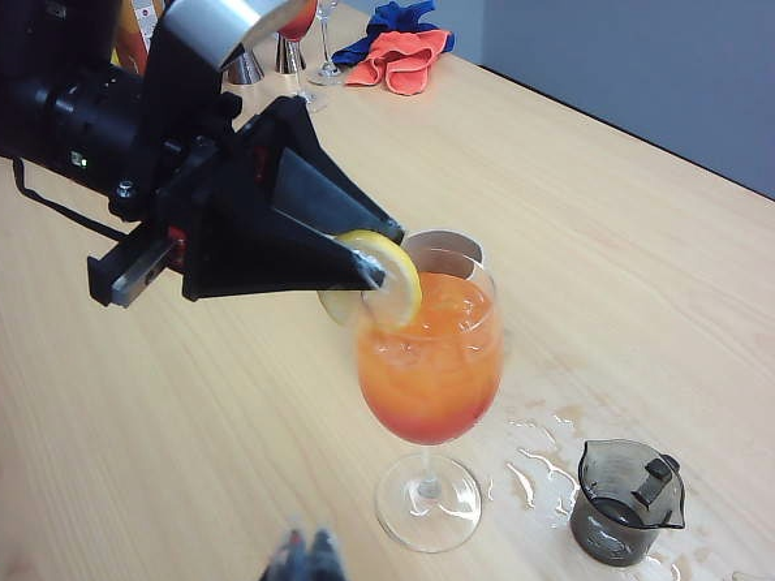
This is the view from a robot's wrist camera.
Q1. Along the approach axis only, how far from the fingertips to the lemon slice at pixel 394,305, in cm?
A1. 17.4

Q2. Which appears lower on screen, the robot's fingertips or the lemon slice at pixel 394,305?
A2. the robot's fingertips

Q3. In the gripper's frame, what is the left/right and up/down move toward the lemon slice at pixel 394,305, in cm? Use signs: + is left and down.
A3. (-1.8, 6.0)

